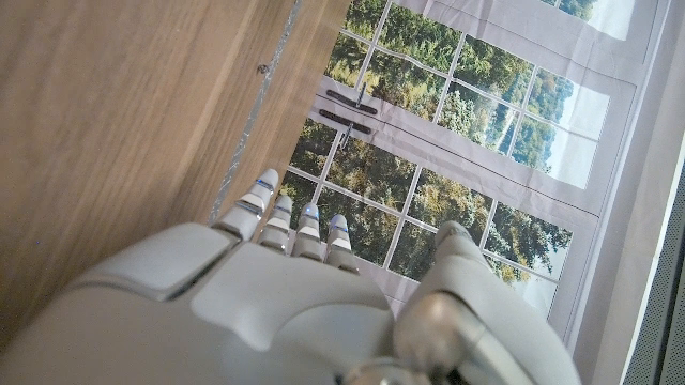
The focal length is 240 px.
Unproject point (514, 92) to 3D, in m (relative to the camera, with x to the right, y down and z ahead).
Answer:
(0.409, -0.245, 0.581)

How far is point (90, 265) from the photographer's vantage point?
13.5cm

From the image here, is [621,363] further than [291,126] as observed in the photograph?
Yes

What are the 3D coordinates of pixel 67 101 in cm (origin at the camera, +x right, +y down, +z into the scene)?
(-11.5, -3.8, 9.8)

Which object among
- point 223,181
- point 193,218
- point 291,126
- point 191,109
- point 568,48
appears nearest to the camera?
point 191,109

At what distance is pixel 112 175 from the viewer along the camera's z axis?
12.9 cm

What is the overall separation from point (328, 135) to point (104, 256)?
1.457 ft

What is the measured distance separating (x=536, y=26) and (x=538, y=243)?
1.632ft

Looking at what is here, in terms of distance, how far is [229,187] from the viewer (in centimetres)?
27.6

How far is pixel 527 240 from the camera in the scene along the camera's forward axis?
0.561m

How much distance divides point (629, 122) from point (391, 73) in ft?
1.986

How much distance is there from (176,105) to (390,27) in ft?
1.877

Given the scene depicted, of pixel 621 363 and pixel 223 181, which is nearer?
pixel 223 181

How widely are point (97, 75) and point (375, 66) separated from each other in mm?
543

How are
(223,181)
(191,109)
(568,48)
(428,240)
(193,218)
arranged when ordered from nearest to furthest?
(191,109) → (193,218) → (223,181) → (428,240) → (568,48)

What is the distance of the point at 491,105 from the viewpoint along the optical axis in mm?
575

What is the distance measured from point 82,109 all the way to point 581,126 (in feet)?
2.801

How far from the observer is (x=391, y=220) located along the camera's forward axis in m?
0.537

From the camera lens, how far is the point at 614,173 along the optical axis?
1.902ft

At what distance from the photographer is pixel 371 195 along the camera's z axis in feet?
1.765

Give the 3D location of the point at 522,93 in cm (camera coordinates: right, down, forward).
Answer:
(43.0, -24.3, 58.2)

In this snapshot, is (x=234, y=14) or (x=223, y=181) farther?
(x=223, y=181)

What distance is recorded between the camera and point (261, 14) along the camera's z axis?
8.45 inches
